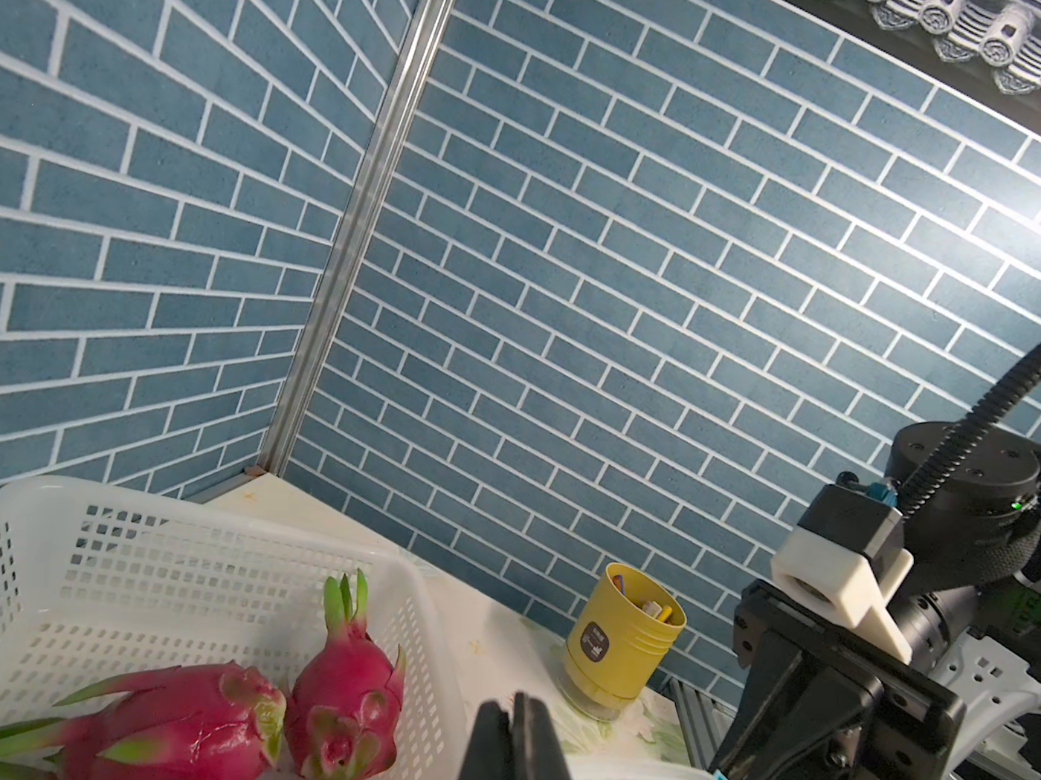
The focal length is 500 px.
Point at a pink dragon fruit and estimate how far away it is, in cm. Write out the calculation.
Pixel: (344, 702)
Edge pixels: (300, 674), (403, 687)
Span in pixels = √((403 − 300)² + (687 − 674)²) = 104 px
Physical span ≈ 8.0 cm
Distance = focal length × physical span / span in pixels = 500 × 8.0 / 104 = 38.5 cm
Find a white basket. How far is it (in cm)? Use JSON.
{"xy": [82, 582], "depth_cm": 42.2}
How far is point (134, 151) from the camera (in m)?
0.377
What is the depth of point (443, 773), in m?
0.352
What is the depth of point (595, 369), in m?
0.707
